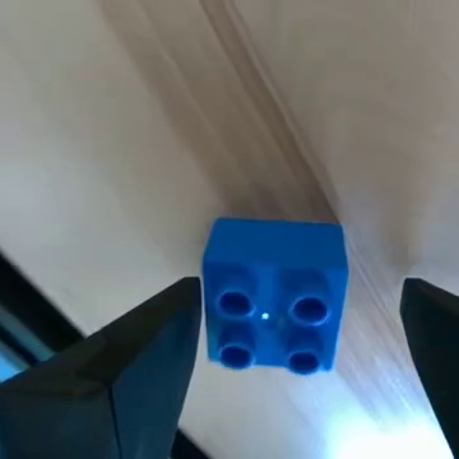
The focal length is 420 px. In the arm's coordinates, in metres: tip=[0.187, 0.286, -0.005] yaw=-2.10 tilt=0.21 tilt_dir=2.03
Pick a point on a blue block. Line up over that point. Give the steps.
Blue block: at (274, 262)
Going straight down, the gripper lands at: (304, 296)
Error right in the image ≈ -0.008 m
Error up in the image ≈ 0.019 m
Image right, in the arm's axes = (cos(yaw), sin(yaw)) = (cos(-2.10), sin(-2.10)) = (-0.505, -0.863)
Image up, in the arm's axes = (-sin(yaw), cos(yaw)) = (0.863, -0.505)
Move = error right × image right + error up × image up = -0.008 × (-0.505, -0.863) + 0.019 × (0.863, -0.505) = (0.020, -0.003) m
New position = tip + move = (0.187, 0.286) + (0.020, -0.003) = (0.207, 0.283) m
Length of the move = √(0.020² + (-0.003)²) = 0.02022 m
Lined up before the move (within 0.02 m)? 0.02022 ≥ 0.02, so no
